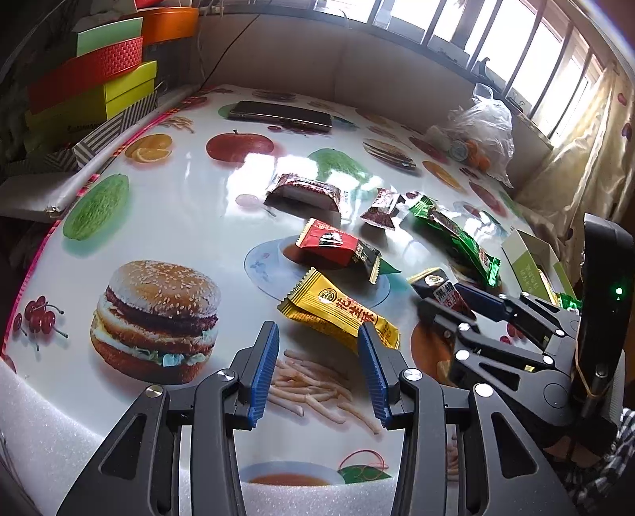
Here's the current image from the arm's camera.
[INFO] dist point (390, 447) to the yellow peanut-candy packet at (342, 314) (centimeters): 9.2
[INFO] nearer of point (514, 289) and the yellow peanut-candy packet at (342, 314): yellow peanut-candy packet at (342, 314)
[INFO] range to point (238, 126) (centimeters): 29.4
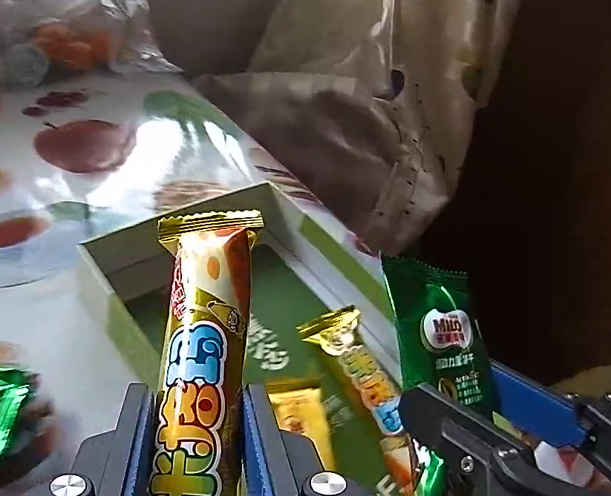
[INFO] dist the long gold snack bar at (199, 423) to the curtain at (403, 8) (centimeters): 61.5
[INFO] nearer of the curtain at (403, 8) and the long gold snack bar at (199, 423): long gold snack bar
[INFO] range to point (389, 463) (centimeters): 22.5
